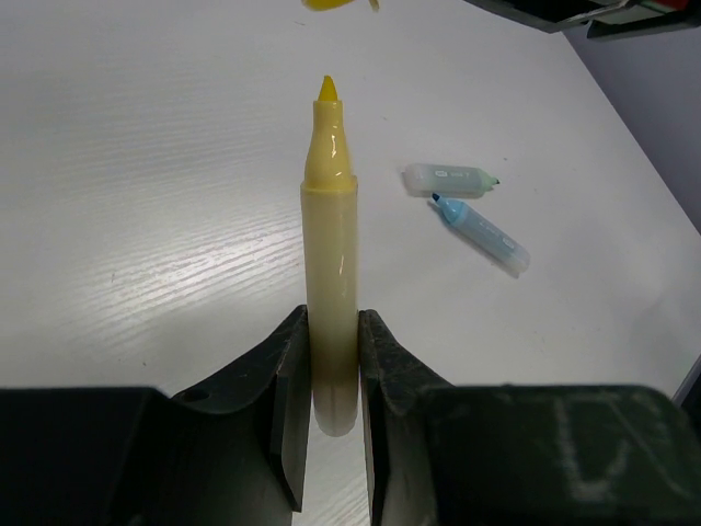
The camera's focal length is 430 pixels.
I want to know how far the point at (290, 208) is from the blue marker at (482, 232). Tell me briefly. ~16.2 cm
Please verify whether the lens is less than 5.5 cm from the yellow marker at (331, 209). Nope.
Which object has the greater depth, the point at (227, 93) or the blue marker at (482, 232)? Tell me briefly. That would be the blue marker at (482, 232).
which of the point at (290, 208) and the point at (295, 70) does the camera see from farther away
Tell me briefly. That's the point at (295, 70).
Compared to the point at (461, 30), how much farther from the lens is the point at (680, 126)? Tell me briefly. That's about 11.6 cm.
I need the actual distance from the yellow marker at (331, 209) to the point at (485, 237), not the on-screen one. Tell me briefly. Around 27.4 cm, point to point.
